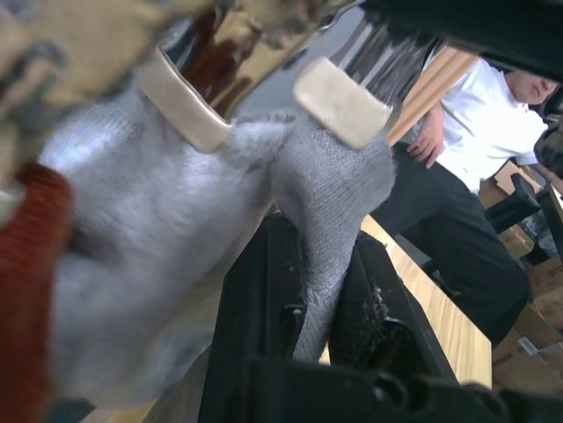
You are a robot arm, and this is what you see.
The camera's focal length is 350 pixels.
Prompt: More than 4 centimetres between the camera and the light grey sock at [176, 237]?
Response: yes

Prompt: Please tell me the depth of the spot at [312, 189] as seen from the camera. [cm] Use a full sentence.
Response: The distance from the camera to the spot at [312, 189] is 7.1 centimetres.

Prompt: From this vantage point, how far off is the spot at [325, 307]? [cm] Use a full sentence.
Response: The spot at [325, 307] lies at roughly 7.1 centimetres from the camera.

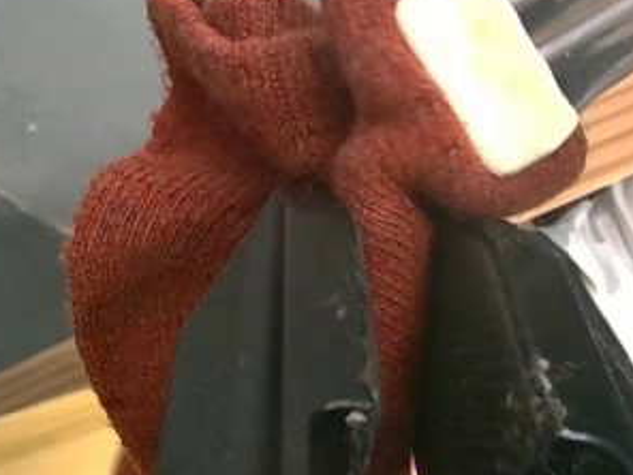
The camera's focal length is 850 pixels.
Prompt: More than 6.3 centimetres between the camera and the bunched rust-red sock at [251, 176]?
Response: yes

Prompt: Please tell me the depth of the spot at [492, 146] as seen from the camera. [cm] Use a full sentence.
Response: The distance from the camera to the spot at [492, 146] is 8.3 centimetres.

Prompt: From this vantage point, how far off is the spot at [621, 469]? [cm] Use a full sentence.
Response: The spot at [621, 469] lies at roughly 6.1 centimetres from the camera.

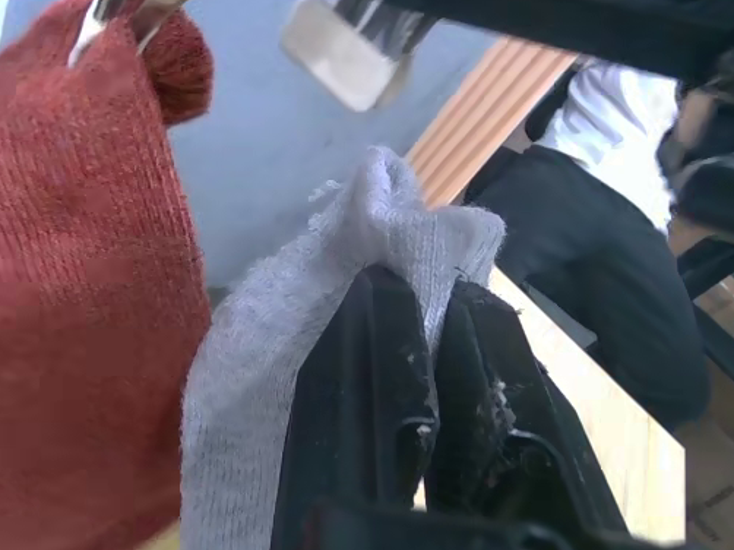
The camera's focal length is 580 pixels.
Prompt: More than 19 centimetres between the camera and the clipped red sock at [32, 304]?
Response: no

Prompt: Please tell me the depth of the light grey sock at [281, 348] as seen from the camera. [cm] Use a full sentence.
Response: The distance from the camera to the light grey sock at [281, 348] is 10.2 centimetres.

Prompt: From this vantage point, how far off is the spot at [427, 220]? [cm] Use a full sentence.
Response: The spot at [427, 220] lies at roughly 9.4 centimetres from the camera.

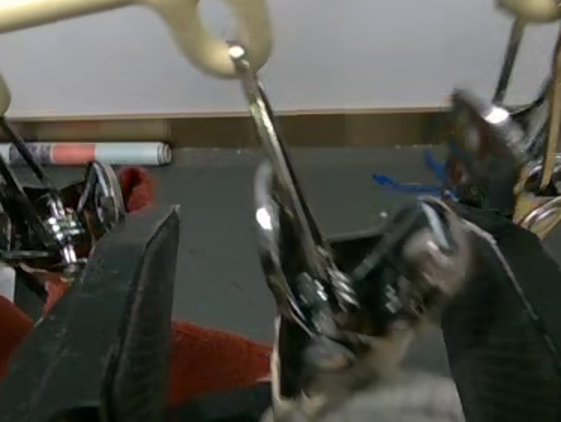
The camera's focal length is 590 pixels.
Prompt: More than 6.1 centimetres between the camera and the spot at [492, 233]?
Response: yes

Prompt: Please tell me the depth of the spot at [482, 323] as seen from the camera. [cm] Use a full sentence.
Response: The distance from the camera to the spot at [482, 323] is 8.2 centimetres.

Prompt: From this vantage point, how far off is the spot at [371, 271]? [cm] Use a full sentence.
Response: The spot at [371, 271] lies at roughly 9.2 centimetres from the camera.

